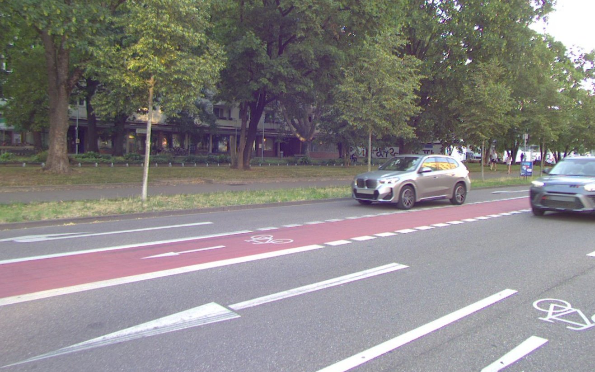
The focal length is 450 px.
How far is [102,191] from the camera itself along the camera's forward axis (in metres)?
14.3

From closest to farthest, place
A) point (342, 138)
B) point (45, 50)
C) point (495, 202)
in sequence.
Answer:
point (495, 202)
point (45, 50)
point (342, 138)

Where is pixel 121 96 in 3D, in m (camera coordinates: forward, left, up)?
(12.04, 4.90, 2.40)

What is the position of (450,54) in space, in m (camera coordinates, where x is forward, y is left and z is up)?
(26.44, -8.87, 7.38)

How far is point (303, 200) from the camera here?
14.5 meters

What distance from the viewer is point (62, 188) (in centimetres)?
1464

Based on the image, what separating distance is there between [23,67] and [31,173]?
4440 mm

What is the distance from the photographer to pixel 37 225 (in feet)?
30.0

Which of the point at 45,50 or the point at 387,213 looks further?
the point at 45,50

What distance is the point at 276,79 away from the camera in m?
17.6

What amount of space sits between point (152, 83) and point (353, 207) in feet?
22.0

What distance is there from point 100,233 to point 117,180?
8.79 m

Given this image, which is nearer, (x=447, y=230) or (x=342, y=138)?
(x=447, y=230)

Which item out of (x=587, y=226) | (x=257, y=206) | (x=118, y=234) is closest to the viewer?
(x=118, y=234)

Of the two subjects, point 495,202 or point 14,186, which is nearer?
point 14,186

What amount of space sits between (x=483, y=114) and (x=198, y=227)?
833 inches

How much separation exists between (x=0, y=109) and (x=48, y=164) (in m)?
5.99

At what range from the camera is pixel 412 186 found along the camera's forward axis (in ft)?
44.5

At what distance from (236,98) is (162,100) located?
8.47m

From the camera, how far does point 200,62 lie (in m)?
11.4

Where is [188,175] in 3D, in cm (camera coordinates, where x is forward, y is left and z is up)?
(1954, 485, 45)

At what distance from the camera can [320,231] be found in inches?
351

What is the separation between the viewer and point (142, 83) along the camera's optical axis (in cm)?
1193
